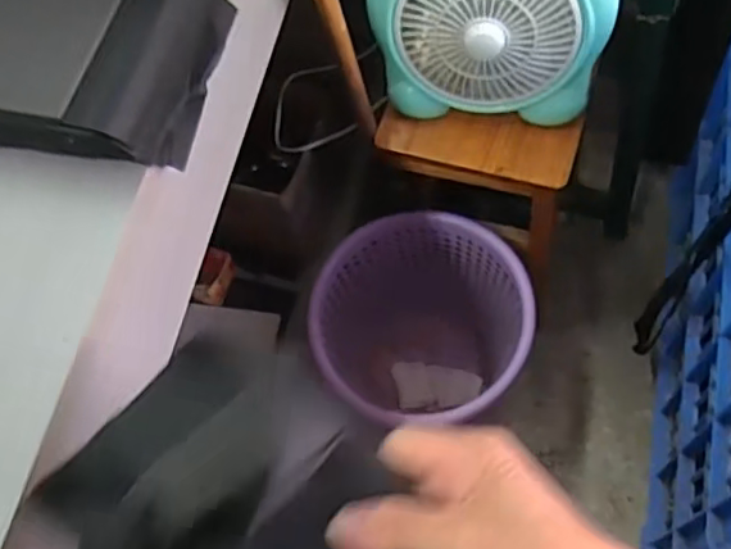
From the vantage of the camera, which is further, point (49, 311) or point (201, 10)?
point (201, 10)

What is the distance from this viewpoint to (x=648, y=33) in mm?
1009

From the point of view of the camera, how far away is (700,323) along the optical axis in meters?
0.86

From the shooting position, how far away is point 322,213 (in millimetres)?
1024

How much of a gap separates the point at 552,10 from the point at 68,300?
1.690 ft

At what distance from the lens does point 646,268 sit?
1.18 metres

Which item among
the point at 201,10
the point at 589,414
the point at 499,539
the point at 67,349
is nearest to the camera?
the point at 499,539

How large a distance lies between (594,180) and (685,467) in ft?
1.92

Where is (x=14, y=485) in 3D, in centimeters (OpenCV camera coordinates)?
(-19.9, 12.0, 42.1)

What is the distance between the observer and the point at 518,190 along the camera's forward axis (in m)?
0.84

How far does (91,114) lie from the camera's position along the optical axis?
1.545 feet

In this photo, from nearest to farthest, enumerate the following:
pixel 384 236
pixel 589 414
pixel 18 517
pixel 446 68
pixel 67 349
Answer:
pixel 18 517, pixel 67 349, pixel 446 68, pixel 384 236, pixel 589 414

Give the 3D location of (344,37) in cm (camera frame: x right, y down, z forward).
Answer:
(-2.1, -23.0, 72.3)

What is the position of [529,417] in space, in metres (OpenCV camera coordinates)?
(0.248, 0.217, 1.128)

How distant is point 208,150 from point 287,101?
1.323ft

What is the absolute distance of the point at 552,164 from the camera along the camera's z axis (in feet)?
2.65

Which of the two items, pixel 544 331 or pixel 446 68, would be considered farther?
pixel 544 331

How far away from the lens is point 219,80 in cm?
55.9

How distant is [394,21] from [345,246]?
0.31 m

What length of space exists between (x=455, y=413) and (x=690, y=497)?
0.27 metres

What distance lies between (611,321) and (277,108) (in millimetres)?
615

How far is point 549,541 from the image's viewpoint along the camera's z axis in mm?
308

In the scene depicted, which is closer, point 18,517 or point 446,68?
point 18,517
